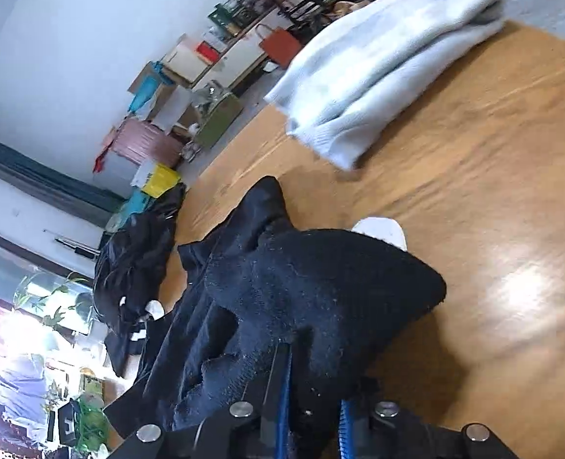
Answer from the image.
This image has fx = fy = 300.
Please tell me the depth of the spot at (x=275, y=33) as seen from the camera. (in inches)
Answer:
Roughly 66.6 inches
Okay, the folded white garment seen at (x=383, y=73) versus the spot at (x=94, y=150): which one's closer to the camera?
Answer:
The folded white garment seen at (x=383, y=73)
